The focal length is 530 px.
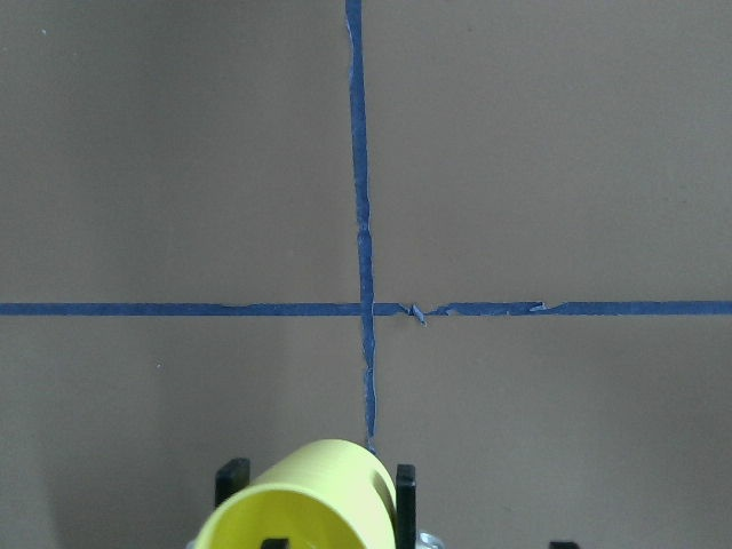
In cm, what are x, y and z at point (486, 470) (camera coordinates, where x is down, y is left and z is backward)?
(15.3, -9.2, -40.8)

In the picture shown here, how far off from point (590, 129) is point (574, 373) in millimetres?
171

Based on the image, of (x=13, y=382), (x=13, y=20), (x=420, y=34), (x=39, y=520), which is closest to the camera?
(x=420, y=34)

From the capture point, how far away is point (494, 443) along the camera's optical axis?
0.402 m

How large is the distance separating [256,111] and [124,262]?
0.153 metres

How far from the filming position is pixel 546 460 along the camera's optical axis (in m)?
0.402

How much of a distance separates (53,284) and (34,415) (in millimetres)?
117

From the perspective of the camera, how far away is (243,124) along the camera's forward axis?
36.6cm

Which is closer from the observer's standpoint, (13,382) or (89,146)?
(89,146)

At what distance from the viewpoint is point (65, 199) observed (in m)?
0.391

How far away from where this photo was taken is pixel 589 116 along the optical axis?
34.4 centimetres

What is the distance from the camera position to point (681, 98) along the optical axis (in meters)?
0.337

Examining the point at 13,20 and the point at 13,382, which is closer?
the point at 13,20

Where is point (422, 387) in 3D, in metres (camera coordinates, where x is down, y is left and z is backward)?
(0.086, -0.042, -0.398)

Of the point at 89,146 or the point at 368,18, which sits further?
the point at 89,146

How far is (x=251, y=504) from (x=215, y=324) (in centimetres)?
21.8

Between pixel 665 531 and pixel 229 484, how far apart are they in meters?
0.364

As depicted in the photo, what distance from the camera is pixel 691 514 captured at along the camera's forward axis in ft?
1.313

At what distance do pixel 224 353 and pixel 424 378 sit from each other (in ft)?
0.505

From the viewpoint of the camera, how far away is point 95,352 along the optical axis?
0.417 metres

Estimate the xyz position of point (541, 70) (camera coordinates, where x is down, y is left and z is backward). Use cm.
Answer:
(-13.1, -11.2, -34.1)

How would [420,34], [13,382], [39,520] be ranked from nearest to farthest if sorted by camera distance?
[420,34]
[13,382]
[39,520]

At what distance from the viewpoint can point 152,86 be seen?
36.6cm
